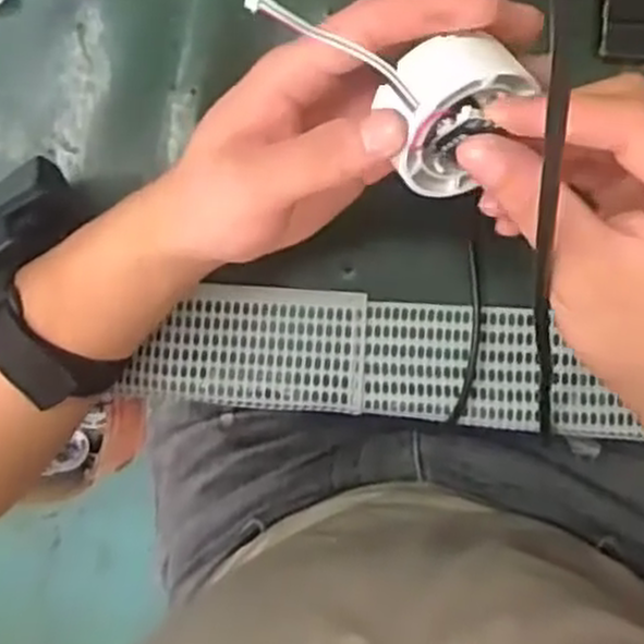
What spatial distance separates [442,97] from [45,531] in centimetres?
110.1

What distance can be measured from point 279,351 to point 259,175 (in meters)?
0.142

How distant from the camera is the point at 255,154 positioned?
11.10 inches

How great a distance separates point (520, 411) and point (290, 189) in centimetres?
17.3

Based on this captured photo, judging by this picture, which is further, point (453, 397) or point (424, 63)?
point (453, 397)

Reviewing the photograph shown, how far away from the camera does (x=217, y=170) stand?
288mm

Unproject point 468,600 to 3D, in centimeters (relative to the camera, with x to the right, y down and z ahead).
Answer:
(5.9, 11.2, 36.9)

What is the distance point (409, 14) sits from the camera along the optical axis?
0.270 m

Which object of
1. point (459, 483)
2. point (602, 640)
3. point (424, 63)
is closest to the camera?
point (424, 63)

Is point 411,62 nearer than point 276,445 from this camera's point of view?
Yes

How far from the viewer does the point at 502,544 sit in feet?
1.418

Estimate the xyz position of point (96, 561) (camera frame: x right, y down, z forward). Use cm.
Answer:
(-32.0, 33.4, 125.1)

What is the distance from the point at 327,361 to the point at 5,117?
20.2 centimetres

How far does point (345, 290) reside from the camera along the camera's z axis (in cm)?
40.4

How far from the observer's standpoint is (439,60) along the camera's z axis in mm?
269

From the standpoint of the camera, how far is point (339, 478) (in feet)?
1.871

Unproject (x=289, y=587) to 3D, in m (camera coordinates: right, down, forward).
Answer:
(-0.015, 0.114, 0.388)

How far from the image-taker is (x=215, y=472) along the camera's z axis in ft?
1.970

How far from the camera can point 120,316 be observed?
1.136ft

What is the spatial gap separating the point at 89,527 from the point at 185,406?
70.5 cm

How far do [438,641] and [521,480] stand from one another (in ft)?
0.763

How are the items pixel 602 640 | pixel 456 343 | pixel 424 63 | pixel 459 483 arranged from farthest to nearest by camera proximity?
pixel 459 483, pixel 456 343, pixel 602 640, pixel 424 63

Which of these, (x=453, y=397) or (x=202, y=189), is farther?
(x=453, y=397)
